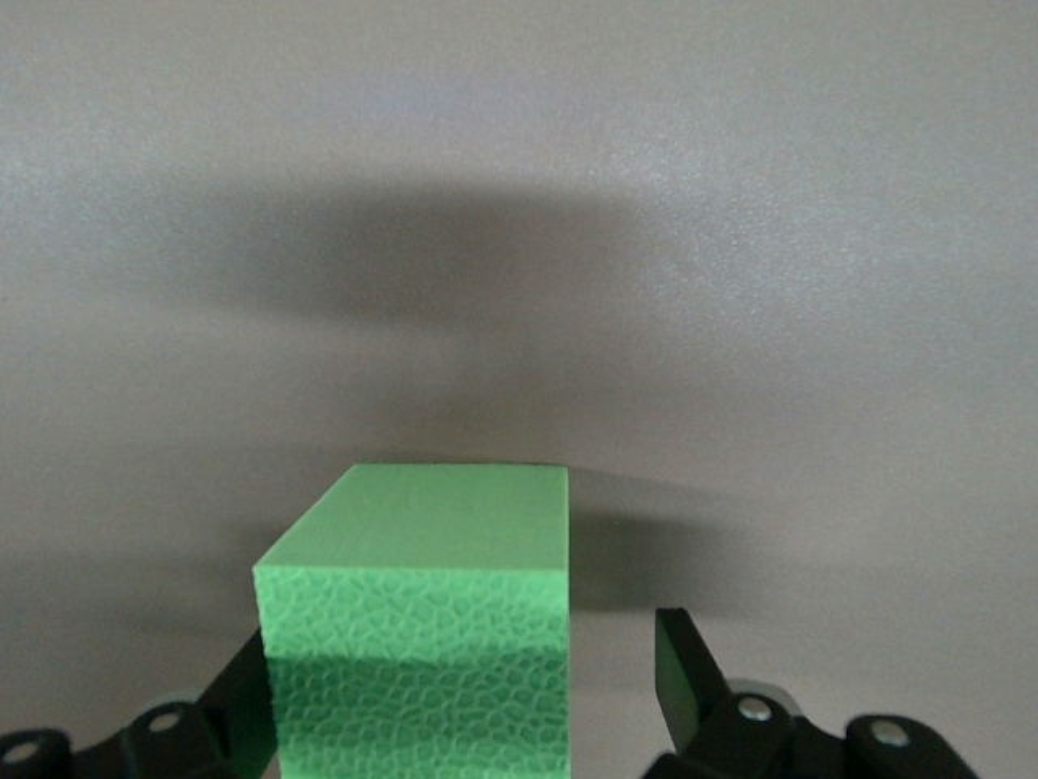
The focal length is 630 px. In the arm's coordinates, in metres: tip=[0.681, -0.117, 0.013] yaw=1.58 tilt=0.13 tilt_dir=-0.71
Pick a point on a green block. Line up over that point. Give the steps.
Green block: pixel (424, 651)
Spot straight below the gripper: (481, 620)
Gap right in the image ≈ -0.005 m
Gap up in the image ≈ 0.019 m, after correcting for the viewing angle (in raw pixels, the point is below the landing spot)
Image right, in the arm's axes = (cos(yaw), sin(yaw)) = (cos(1.58), sin(1.58)) = (-0.009, 1.000)
Image up, in the arm's axes = (-sin(yaw), cos(yaw)) = (-1.000, -0.009)
Move = gap right * image right + gap up * image up = -0.005 * (-0.009, 1.000) + 0.019 * (-1.000, -0.009) = (-0.019, -0.005) m
New position = tip + move = (0.681, -0.117) + (-0.019, -0.005) = (0.662, -0.122) m
Distance to move = sqrt((-0.019)^2 + (-0.005)^2) = 0.01965 m
Lined up already (within 0.02 m)? 0.01965 < 0.02, so yes
